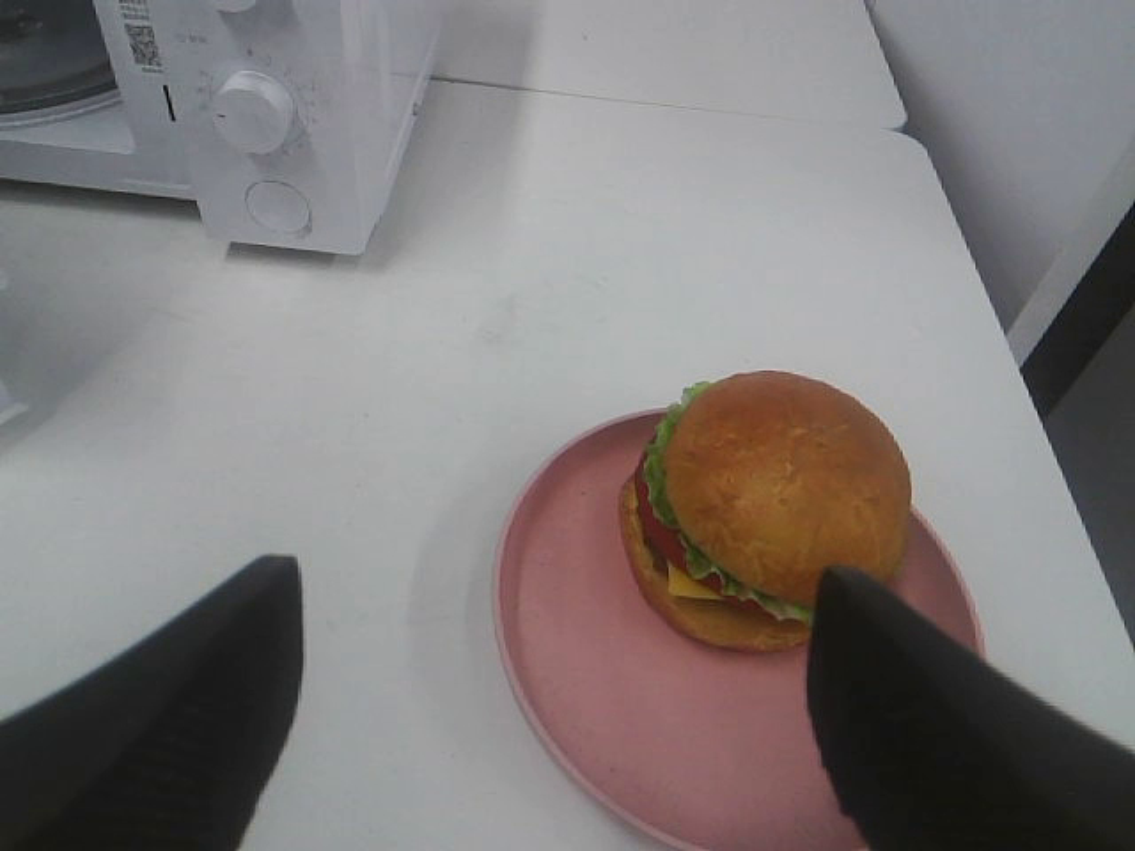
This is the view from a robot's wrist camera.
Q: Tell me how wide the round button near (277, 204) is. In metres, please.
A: It's about 0.035 metres across.
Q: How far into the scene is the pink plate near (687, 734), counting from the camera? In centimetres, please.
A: About 34.9 centimetres.
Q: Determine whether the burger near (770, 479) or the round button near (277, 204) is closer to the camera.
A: The burger, by the look of it.
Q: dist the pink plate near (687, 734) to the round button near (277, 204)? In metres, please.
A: I'd say 0.348 metres.
